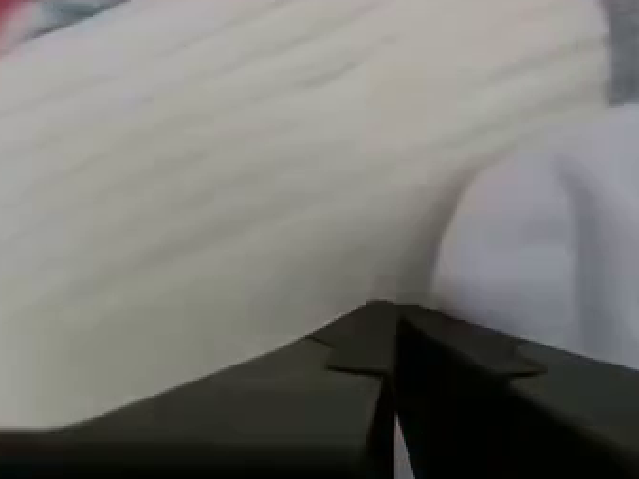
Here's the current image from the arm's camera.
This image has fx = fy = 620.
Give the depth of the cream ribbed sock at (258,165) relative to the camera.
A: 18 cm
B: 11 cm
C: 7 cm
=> B
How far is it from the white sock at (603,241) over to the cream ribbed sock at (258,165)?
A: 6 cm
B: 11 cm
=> A
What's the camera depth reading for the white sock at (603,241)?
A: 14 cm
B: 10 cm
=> B
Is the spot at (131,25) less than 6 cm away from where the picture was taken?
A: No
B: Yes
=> A
